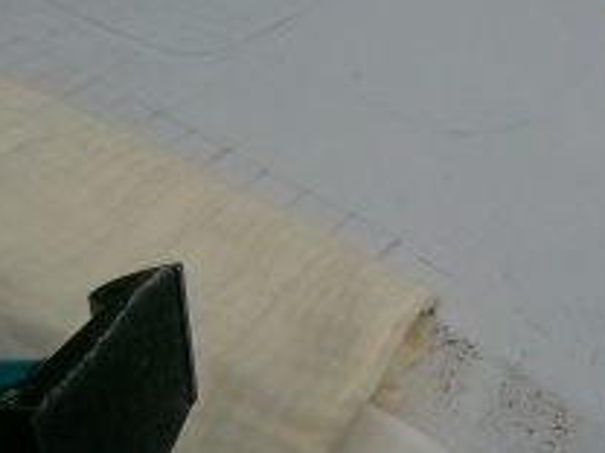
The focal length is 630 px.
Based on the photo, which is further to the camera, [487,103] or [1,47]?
[1,47]

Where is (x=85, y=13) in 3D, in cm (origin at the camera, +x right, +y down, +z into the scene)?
(-10.5, -10.4, 33.2)

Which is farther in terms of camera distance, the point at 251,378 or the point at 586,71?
the point at 586,71

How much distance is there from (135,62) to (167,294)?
0.222m

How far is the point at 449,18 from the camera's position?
31.7 cm

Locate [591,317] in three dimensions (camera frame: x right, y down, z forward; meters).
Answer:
(0.086, 0.027, 0.178)

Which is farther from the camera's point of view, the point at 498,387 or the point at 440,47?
the point at 440,47

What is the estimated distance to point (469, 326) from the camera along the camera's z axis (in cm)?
17.8

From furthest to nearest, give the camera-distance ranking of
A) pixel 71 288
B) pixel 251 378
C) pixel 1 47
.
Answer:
pixel 1 47 > pixel 71 288 > pixel 251 378

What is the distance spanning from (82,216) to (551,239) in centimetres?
14.5

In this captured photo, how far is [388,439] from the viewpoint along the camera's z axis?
0.150 meters

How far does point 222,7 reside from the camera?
334 mm

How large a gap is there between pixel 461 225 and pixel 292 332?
82 millimetres

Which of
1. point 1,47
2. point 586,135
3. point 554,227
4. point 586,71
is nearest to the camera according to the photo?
point 554,227

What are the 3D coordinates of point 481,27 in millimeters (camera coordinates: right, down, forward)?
(88, -98, 309)

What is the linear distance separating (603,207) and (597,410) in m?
0.084

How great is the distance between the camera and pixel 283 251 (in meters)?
0.175

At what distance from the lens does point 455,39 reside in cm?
30.2

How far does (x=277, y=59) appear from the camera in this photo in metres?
0.293

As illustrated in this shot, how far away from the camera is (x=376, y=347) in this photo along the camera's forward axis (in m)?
0.148

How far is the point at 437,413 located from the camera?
0.520 ft

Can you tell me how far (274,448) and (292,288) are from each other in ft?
0.145

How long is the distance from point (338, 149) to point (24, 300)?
122mm
